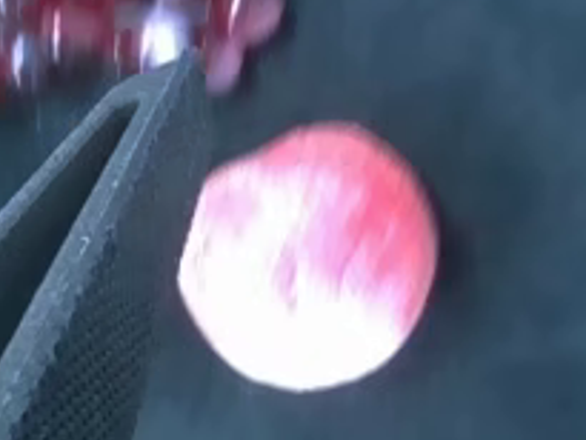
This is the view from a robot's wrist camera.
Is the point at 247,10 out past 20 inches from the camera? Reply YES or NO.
NO
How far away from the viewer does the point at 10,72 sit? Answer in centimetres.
Looks like 28 centimetres.
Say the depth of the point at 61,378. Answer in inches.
Approximately 3 inches.
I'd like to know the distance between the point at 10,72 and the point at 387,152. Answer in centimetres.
It comes to 11 centimetres.
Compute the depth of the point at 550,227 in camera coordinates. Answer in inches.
It's roughly 11 inches from the lens.
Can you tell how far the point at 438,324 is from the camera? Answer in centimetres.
30 centimetres or so.
